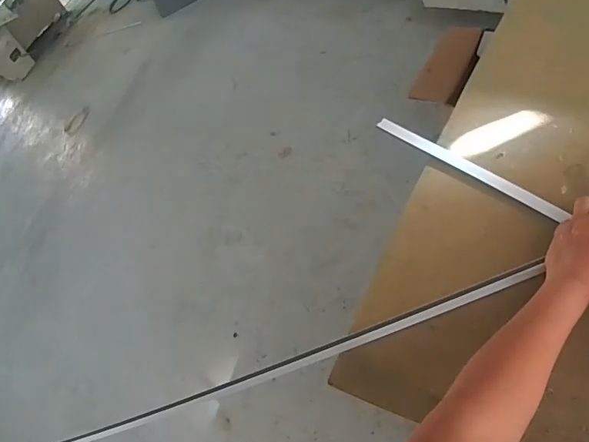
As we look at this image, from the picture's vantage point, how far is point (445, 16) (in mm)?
1729

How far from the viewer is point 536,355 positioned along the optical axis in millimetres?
321

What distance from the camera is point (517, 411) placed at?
28.9 centimetres

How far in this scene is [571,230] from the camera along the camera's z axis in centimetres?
42.5

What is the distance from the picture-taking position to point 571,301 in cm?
37.8

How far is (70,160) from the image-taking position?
2693 millimetres

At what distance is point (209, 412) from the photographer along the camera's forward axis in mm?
1271
